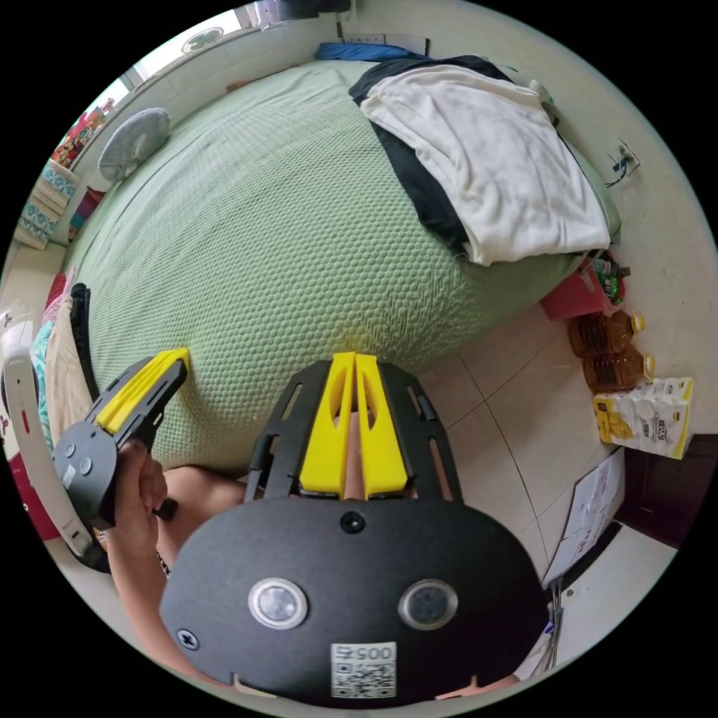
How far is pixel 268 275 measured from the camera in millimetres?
169

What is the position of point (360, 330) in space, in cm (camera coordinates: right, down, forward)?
(-0.1, -2.7, 16.9)

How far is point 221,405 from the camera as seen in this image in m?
0.180

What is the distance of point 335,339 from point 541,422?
0.806m

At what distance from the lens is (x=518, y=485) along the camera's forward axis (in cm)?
54.9

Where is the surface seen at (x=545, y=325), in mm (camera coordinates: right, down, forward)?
(699, -144, 600)

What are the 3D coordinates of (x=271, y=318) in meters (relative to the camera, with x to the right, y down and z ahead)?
(-0.077, -0.039, 0.169)

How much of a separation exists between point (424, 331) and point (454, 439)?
550 mm

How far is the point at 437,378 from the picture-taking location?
62.0 centimetres

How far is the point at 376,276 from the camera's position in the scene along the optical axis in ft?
0.537

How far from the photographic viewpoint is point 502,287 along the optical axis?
7.19 inches

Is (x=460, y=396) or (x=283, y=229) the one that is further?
(x=460, y=396)

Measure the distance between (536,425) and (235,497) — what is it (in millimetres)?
862

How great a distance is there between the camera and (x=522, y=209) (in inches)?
4.37

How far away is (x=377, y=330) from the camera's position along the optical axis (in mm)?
170

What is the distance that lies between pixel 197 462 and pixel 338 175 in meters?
0.381

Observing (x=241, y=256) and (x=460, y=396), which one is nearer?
(x=241, y=256)

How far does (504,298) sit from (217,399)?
317mm

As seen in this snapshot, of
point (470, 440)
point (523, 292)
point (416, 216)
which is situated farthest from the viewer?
point (470, 440)

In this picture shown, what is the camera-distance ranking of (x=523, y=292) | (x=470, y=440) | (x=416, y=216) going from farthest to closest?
1. (x=470, y=440)
2. (x=523, y=292)
3. (x=416, y=216)

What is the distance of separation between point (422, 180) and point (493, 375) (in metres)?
0.631

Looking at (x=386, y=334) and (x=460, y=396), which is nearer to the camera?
(x=386, y=334)

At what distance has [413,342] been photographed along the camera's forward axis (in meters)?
0.180
